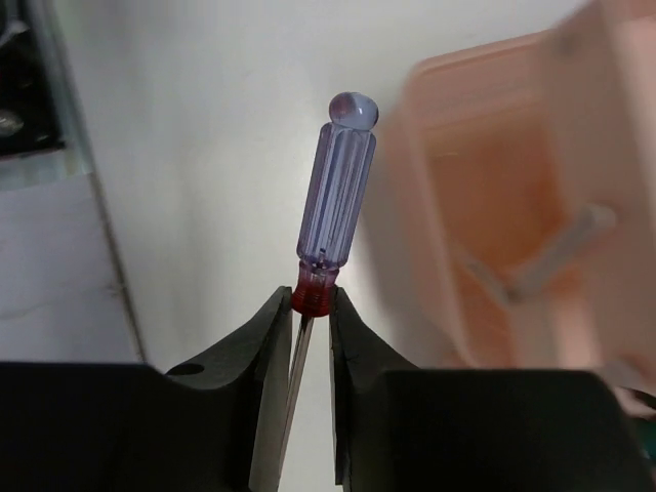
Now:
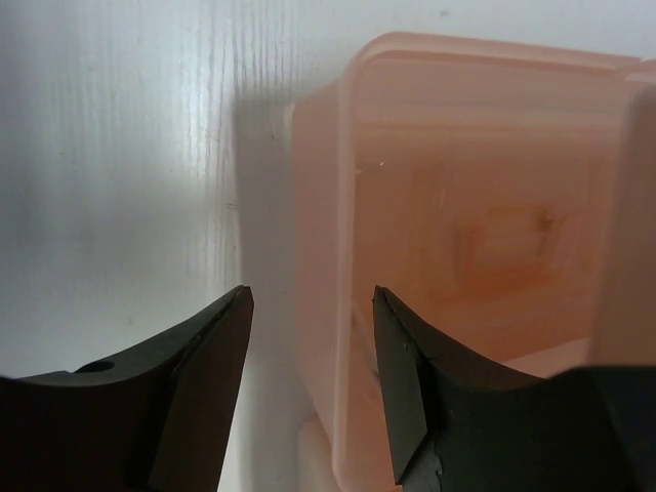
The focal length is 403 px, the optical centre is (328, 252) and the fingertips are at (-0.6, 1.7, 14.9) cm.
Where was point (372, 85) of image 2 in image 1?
[425, 99]
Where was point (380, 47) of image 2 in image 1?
[418, 71]
